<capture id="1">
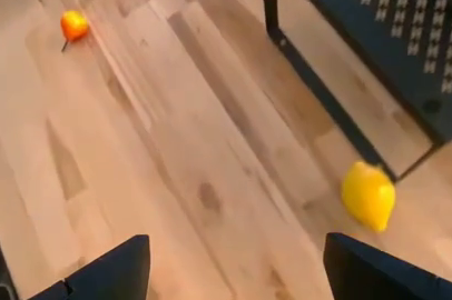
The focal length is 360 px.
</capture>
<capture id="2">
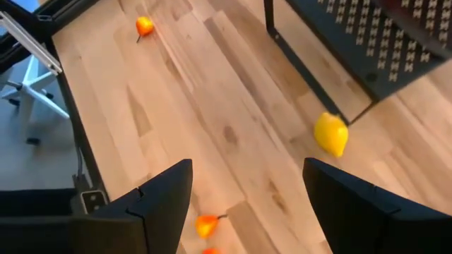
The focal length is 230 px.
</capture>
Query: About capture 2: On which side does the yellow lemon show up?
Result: right
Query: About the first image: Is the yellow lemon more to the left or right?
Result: right
